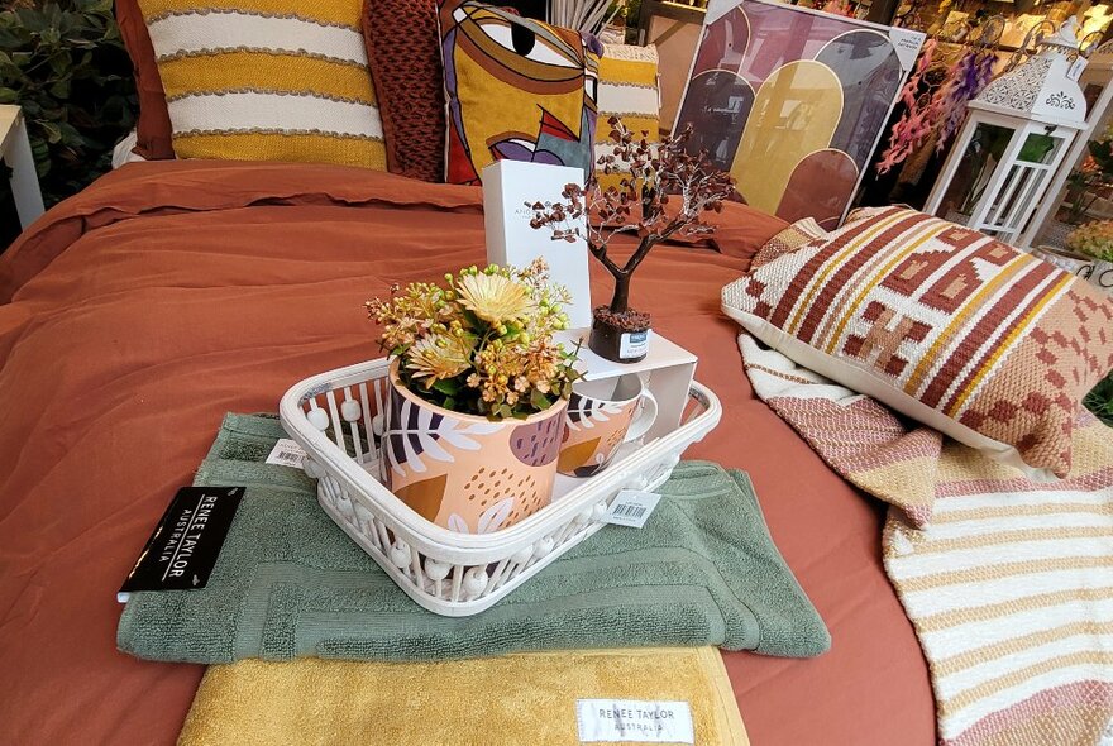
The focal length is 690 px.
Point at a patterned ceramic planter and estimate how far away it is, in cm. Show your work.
Location: (468, 462)
Edges: (383, 444), (553, 479)
Size in the image = √((553 - 383)² + (479 - 444)²) = 174 px
True size ≈ 12.0 cm
Depth = focal length × true size / size in the image = 690 × 12.0 / 174 = 47.6 cm
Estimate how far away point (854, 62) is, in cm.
169.0
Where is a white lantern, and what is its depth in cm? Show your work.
Location: (1013, 142)
Edges: (968, 225), (1076, 23)
Size in the image = √((1076 - 968)² + (225 - 23)²) = 229 px
True size ≈ 46.6 cm
Depth = focal length × true size / size in the image = 690 × 46.6 / 229 = 140.4 cm
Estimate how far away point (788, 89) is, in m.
1.742
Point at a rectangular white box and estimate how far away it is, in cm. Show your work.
Location: (529, 239)
Edges: (498, 161), (588, 325)
Size in the image = √((588 - 498)² + (325 - 161)²) = 187 px
True size ≈ 18.6 cm
Depth = focal length × true size / size in the image = 690 × 18.6 / 187 = 68.6 cm
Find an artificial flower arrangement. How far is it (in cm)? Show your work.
Location: (476, 396)
Edges: (466, 532), (483, 269)
Size in the image = √((483 - 466)² + (532 - 269)²) = 264 px
True size ≈ 18.2 cm
Depth = focal length × true size / size in the image = 690 × 18.2 / 264 = 47.6 cm
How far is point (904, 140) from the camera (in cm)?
181.0
